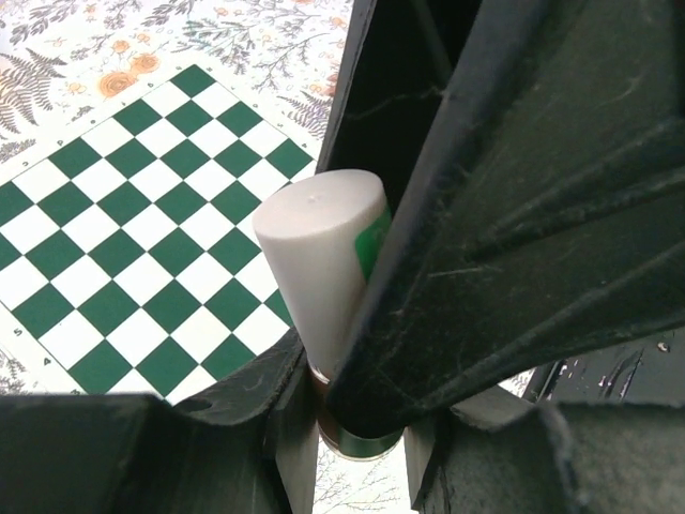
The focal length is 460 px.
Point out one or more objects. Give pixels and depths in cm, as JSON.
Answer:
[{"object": "small bottle", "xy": [324, 269], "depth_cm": 7.4}]

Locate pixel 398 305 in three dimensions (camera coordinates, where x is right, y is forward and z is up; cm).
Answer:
(0.8, 6.3, -0.7)

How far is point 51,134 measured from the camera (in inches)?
18.73

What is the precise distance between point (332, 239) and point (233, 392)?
0.111 ft

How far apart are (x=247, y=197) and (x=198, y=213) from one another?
1.94 inches

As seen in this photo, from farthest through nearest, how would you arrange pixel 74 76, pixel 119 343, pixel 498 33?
pixel 74 76
pixel 119 343
pixel 498 33

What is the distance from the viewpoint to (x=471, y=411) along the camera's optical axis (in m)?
0.069

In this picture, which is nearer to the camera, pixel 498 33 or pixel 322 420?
pixel 498 33

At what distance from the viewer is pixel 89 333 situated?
15.54 inches

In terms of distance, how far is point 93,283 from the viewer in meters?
0.413

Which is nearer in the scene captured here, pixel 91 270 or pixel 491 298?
pixel 491 298

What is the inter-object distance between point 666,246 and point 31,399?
7.5 cm

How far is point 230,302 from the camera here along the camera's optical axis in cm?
41.6

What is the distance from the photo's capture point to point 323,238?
0.071 m

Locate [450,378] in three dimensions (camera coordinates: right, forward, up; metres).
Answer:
(0.017, 0.072, -0.019)

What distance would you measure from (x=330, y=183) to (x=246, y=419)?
4.2 cm

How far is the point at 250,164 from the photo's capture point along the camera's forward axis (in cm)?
48.0

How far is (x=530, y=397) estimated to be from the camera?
404 mm
